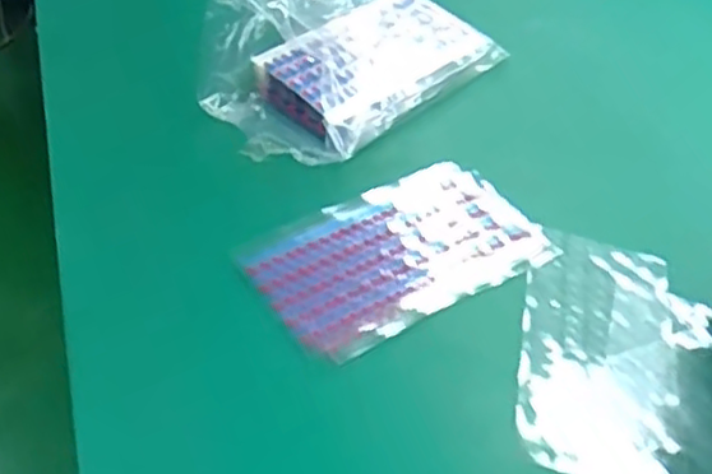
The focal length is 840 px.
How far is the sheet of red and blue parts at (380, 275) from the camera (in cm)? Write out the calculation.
Opposite edges: (276, 316), (508, 200)
Physical size ≈ 11.8 cm
Apparent size = √((508 - 276)² + (316 - 200)²) = 259 px
Distance = focal length × physical size / apparent size = 840 × 11.8 / 259 = 38.3 cm
